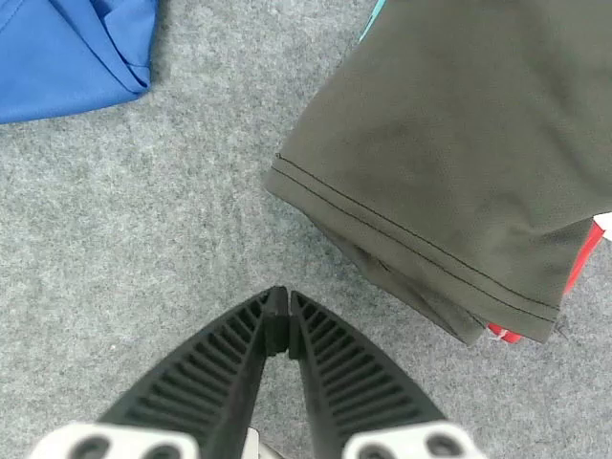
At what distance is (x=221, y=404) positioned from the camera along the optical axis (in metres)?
0.088

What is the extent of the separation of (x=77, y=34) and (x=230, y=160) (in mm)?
100

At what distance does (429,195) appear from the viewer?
0.207 meters

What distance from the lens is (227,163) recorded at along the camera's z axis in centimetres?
25.5

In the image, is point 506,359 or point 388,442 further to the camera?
point 506,359

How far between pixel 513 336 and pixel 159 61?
0.246m

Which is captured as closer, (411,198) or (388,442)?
(388,442)

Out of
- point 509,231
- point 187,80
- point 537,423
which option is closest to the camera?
point 509,231

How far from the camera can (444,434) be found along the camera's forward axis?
0.075 meters

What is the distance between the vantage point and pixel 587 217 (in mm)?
208

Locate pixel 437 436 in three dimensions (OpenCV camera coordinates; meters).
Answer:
(0.021, 0.036, 0.075)

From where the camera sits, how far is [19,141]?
24.2cm

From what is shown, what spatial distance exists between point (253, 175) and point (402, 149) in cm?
9.2

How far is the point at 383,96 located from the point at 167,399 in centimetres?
17.1

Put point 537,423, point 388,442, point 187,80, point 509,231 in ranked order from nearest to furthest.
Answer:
point 388,442 < point 509,231 < point 187,80 < point 537,423

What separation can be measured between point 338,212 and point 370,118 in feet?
0.161

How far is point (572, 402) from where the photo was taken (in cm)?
28.7

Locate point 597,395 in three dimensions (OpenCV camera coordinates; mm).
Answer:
(189, 111, 290)

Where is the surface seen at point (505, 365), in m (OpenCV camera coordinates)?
(0.123, 0.088, 0.281)

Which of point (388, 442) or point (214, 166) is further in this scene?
point (214, 166)

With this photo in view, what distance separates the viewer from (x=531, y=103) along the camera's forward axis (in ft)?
0.683

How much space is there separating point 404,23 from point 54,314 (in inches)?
9.79

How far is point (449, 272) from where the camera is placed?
0.668 ft
